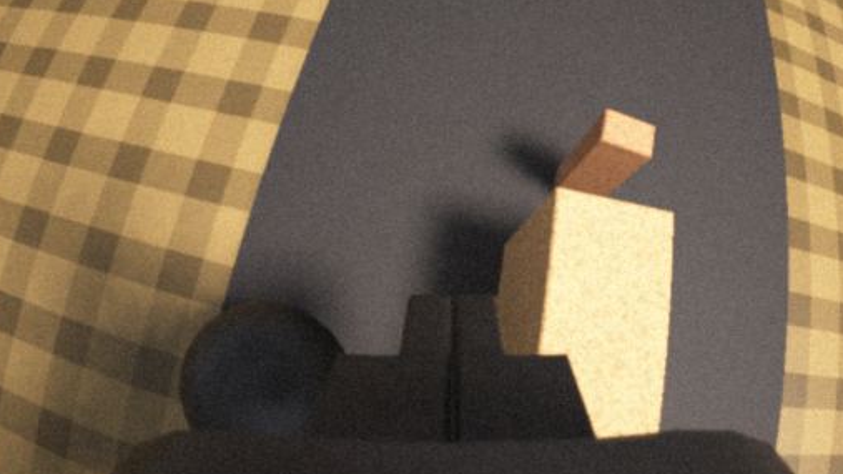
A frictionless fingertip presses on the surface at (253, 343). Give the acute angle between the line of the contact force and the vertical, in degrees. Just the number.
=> 27
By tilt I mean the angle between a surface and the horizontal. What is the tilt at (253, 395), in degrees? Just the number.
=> 6
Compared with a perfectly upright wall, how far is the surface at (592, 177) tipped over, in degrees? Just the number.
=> 0
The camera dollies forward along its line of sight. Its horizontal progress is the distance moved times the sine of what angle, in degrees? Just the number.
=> 16
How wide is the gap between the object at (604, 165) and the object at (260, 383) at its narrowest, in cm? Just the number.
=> 11.9
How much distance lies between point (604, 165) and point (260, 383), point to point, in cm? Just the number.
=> 15.4
